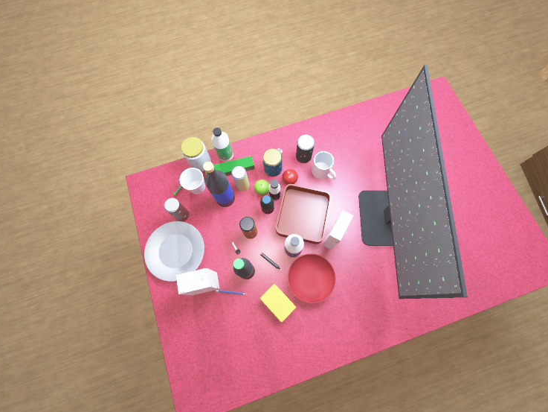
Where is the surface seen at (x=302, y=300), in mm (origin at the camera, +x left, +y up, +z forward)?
(-100, -326, 1052)

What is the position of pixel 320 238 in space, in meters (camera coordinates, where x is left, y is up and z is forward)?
(-0.175, -0.124, 1.154)

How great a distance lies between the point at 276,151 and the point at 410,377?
5.194 feet

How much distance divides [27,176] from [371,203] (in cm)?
242.7

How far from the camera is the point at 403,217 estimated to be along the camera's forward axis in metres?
0.958

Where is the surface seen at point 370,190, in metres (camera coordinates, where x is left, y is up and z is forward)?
(-0.382, 0.062, 1.201)

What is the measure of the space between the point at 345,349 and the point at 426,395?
3.730 ft

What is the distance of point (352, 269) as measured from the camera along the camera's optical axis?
3.675 feet

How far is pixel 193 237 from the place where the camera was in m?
1.158

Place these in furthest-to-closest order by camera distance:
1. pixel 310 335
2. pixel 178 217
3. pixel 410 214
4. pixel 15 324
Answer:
pixel 15 324 > pixel 178 217 > pixel 310 335 > pixel 410 214

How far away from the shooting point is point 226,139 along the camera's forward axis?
113.8 cm

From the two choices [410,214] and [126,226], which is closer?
[410,214]

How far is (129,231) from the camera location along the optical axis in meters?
2.093

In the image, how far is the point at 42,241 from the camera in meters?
2.084

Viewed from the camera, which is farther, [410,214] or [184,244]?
[184,244]

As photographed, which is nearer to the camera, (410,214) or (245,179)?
(410,214)

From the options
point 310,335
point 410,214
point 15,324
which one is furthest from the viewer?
point 15,324

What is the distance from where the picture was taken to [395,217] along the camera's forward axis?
1020mm

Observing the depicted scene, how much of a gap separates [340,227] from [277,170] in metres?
0.355

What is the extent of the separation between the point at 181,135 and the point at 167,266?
1424mm

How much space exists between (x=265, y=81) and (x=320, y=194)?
158.4 centimetres

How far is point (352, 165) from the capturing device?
124.4 cm

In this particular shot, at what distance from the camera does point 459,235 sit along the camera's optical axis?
1.148m
